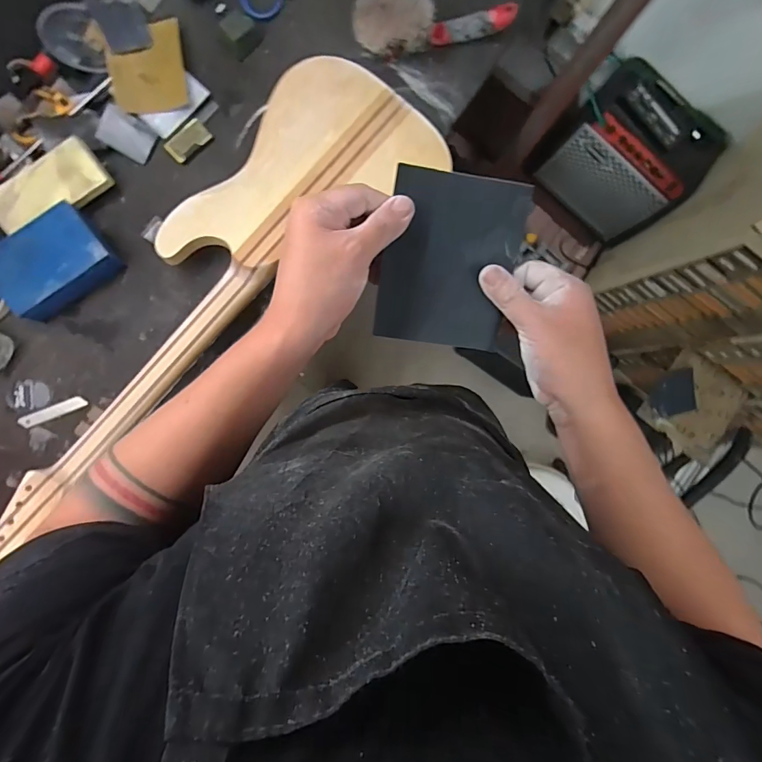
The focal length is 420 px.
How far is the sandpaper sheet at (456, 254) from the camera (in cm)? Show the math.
Opposite edges: (463, 173), (435, 344)
Actual span ≈ 14.7 cm
Span in the image = √((463 - 435)² + (344 - 173)²) = 173 px
Depth = focal length × actual span / span in the image = 420 × 14.7 / 173 = 35.7 cm
